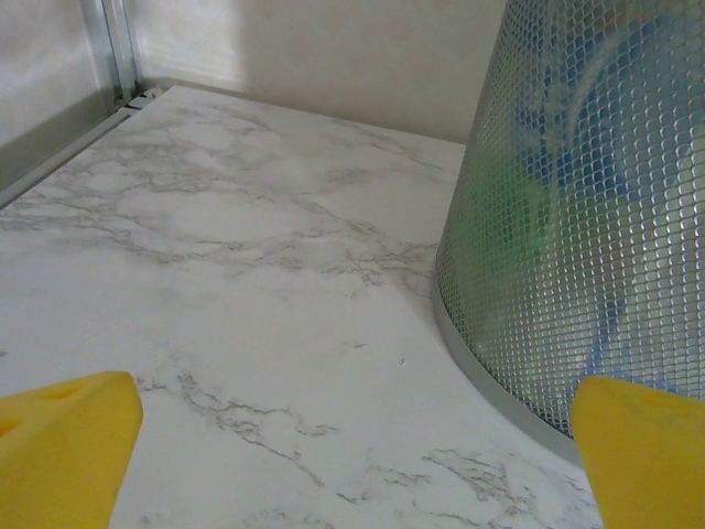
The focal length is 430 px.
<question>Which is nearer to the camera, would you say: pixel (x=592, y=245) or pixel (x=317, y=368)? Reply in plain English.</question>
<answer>In the depth comparison of pixel (x=592, y=245) and pixel (x=317, y=368), the closer one is pixel (x=592, y=245).</answer>
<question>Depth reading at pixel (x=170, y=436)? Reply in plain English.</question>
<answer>Looking through the camera, pixel (x=170, y=436) is about 185 millimeters away.</answer>
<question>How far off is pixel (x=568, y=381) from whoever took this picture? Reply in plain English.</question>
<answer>The depth of pixel (x=568, y=381) is 179 millimeters.</answer>
